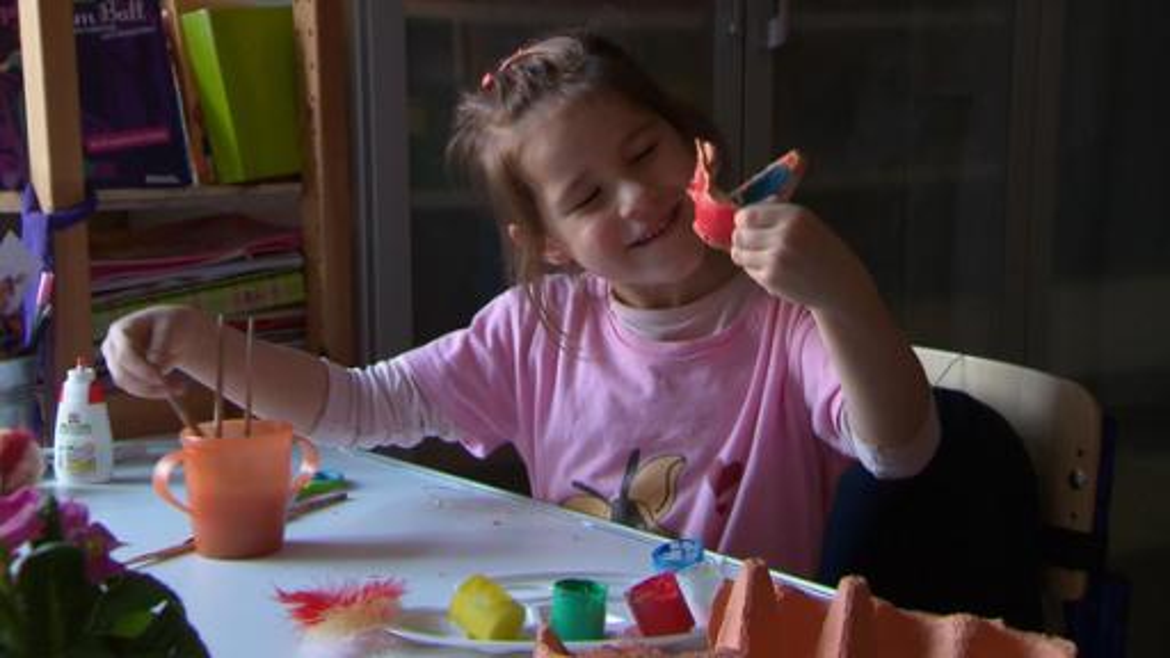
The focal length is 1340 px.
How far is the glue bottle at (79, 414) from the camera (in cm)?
124.3
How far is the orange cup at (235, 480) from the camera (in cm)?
97.5
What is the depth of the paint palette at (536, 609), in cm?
82.1
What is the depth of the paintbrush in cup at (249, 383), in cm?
111.5
